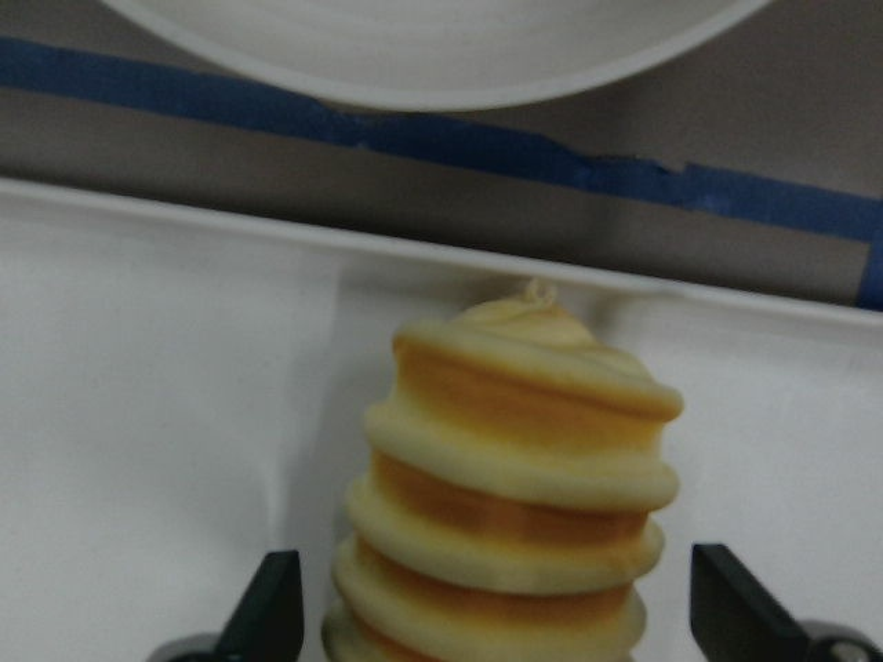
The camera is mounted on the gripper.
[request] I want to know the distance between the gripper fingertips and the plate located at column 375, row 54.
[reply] Roughly 119 mm.
